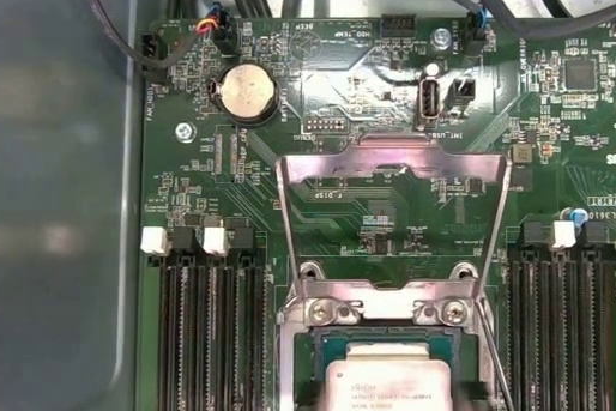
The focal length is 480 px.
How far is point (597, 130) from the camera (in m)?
0.174
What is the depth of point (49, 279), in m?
0.128
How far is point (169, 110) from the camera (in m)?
0.176
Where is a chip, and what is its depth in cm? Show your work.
Location: (581, 68)
Opposite edges: (565, 74), (596, 74)
Span in the image = 596 - 565 = 31 px
Real span: about 1.1 cm
Depth = focal length * real span / span in the image = 480 * 1.1 / 31 = 17.0 cm
